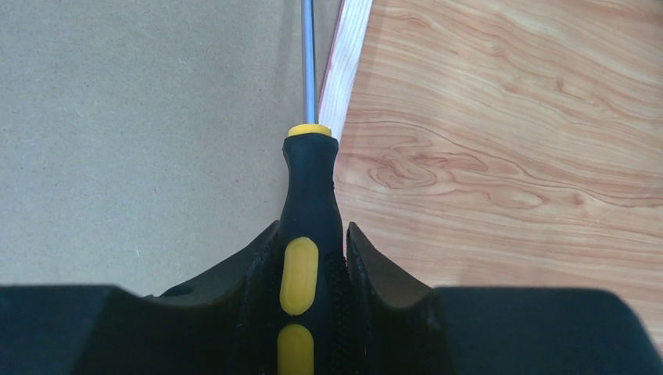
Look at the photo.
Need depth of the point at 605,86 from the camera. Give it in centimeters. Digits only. 23.4
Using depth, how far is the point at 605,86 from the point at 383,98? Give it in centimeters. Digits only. 16.6
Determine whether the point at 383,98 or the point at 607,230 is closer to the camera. point at 383,98
